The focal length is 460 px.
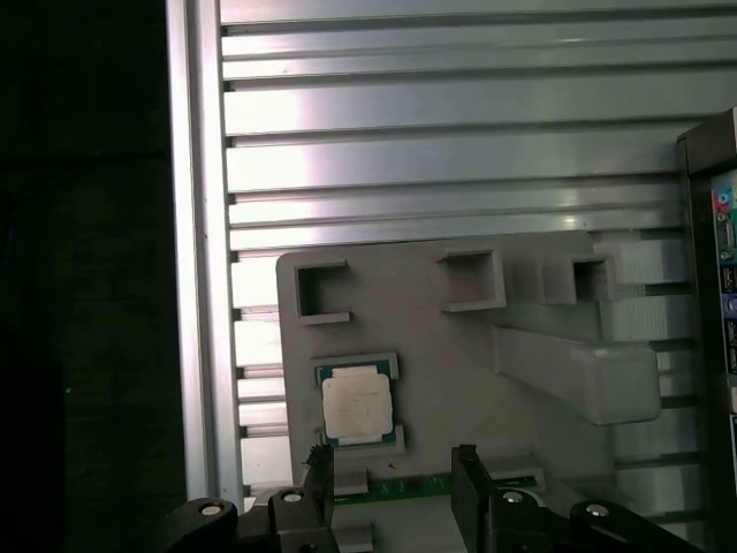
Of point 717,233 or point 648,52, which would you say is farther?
point 648,52

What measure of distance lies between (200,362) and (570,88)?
12.65 inches

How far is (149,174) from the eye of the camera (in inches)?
45.09

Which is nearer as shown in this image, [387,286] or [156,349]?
[387,286]

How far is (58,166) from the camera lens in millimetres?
1135

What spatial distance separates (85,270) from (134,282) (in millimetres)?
129

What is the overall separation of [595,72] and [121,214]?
3.727ft

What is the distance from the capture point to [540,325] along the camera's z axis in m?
0.311

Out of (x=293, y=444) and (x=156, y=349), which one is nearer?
(x=293, y=444)

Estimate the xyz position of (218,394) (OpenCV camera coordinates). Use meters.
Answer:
(-0.101, 0.076, 0.310)

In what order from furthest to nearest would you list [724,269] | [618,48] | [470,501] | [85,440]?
1. [85,440]
2. [618,48]
3. [724,269]
4. [470,501]

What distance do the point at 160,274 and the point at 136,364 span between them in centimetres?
23.2

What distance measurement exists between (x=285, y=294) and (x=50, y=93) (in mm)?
1220

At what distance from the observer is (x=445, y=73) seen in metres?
0.320

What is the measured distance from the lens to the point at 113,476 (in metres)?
1.122

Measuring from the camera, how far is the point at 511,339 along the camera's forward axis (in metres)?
0.275

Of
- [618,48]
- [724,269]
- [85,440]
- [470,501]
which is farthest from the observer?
[85,440]

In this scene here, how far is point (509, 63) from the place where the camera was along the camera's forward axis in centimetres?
32.1

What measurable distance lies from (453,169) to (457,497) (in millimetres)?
232

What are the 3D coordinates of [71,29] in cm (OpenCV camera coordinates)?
(-75.0, -64.4, 114.6)

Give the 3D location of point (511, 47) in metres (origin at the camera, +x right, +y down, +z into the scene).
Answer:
(0.103, -0.167, 0.322)

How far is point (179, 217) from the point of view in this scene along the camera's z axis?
0.312 m

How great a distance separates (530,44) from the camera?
1.056 ft
